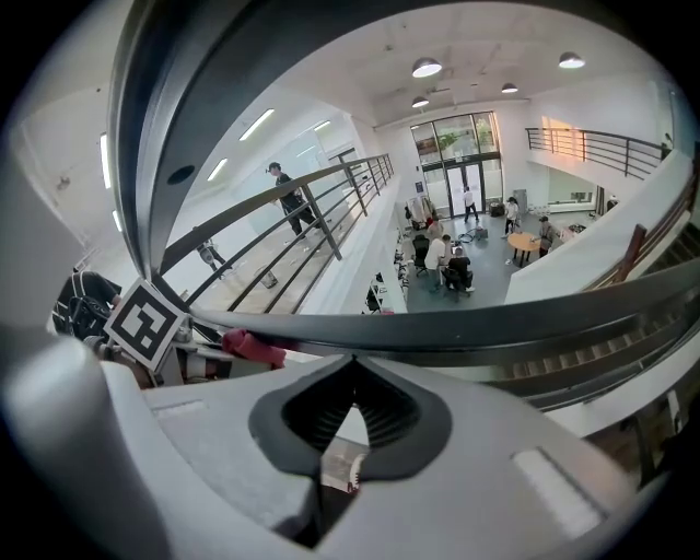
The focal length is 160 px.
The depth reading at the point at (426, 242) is 14.7 ft.
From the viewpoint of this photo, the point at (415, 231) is 23.7 ft away.
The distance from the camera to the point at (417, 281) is 15.7 ft.
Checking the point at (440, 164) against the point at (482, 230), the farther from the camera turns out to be the point at (440, 164).
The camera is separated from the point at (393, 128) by 16.4 ft.
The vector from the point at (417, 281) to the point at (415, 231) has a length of 11.3 ft.
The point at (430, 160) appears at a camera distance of 18.5 ft.
